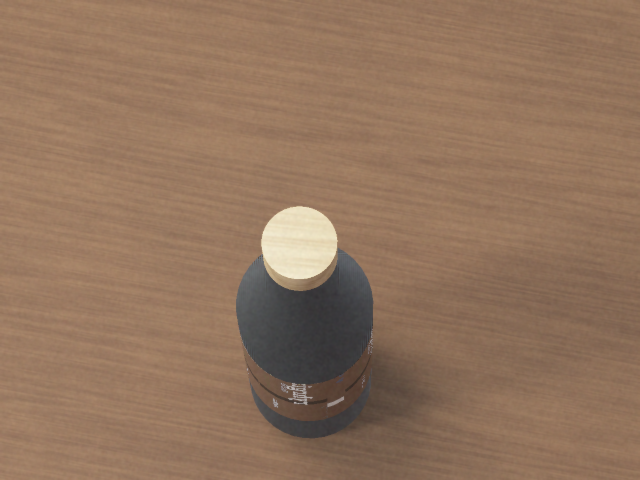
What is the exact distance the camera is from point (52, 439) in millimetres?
1082

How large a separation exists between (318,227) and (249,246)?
0.795 feet

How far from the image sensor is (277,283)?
88.4cm

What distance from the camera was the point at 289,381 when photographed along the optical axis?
96.9 cm

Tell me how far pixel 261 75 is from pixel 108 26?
0.085m

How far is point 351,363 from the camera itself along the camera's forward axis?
0.966 metres

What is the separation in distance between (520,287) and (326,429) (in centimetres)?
12.4

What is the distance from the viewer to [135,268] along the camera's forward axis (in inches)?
43.58

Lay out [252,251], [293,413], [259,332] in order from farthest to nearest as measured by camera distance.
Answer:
[252,251] → [293,413] → [259,332]

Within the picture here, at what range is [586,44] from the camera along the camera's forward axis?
44.83 inches

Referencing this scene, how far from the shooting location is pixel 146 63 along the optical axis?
113.9 cm

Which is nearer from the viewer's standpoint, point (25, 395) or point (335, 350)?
point (335, 350)

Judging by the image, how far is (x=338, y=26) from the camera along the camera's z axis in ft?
3.753

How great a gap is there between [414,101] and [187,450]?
215 mm

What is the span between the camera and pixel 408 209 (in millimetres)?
1114

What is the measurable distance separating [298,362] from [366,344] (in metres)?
0.041

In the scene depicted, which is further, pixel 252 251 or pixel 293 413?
pixel 252 251

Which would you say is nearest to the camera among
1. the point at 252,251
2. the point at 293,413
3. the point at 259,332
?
the point at 259,332

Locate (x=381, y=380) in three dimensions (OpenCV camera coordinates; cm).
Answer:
(3.0, 7.0, 108.8)

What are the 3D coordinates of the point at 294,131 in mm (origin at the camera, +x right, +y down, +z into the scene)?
(-13, -56, 1127)

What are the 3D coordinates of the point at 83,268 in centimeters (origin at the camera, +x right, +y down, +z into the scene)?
(-11.9, 1.4, 110.7)

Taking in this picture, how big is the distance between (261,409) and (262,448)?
2.1 cm

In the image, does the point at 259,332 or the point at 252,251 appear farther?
the point at 252,251
